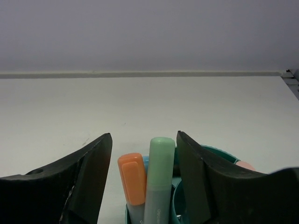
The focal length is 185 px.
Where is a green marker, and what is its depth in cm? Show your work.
Pixel: (159, 177)
Edges: (147, 179), (171, 182)
Size in the image = √((171 − 147)² + (182 − 179)²) = 24 px
True size ≈ 2.2 cm
Depth = focal length × true size / size in the image = 185 × 2.2 / 24 = 17.0 cm
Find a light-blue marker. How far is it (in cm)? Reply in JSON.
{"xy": [145, 161], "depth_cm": 17.6}
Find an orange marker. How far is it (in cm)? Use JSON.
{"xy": [135, 182], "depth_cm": 16.6}
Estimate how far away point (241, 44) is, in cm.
44.3
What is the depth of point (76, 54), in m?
0.457
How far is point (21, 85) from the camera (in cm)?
44.2
